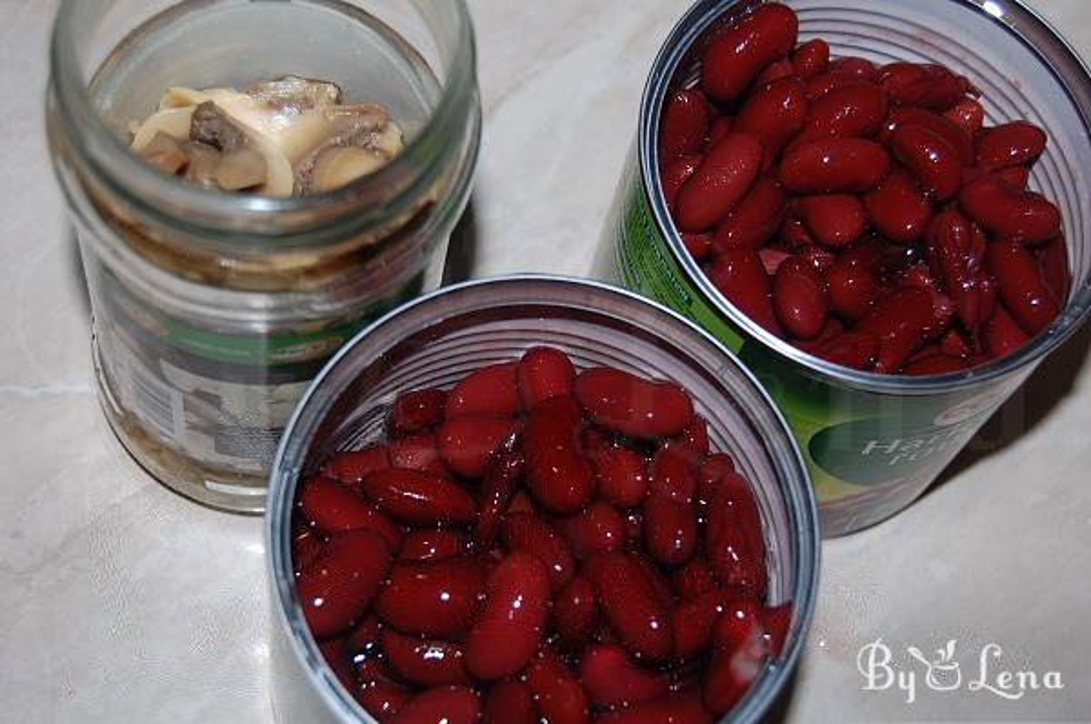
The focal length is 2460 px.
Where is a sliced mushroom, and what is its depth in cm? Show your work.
Location: (295, 93)
Endpoints: (244, 91), (340, 95)
Size in the image = √((340 - 244)² + (95 - 91)²) = 96 px
Physical size ≈ 1.6 cm
Depth = focal length × physical size / size in the image = 2460 × 1.6 / 96 = 41.0 cm
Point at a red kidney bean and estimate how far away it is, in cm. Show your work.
Location: (510, 617)
Endpoints: (486, 679), (531, 555)
Size in the image = √((531 - 486)² + (679 - 555)²) = 132 px
Physical size ≈ 1.9 cm
Depth = focal length × physical size / size in the image = 2460 × 1.9 / 132 = 35.4 cm
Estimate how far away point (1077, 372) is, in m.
0.457
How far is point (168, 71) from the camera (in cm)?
40.5
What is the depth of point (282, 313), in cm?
36.5
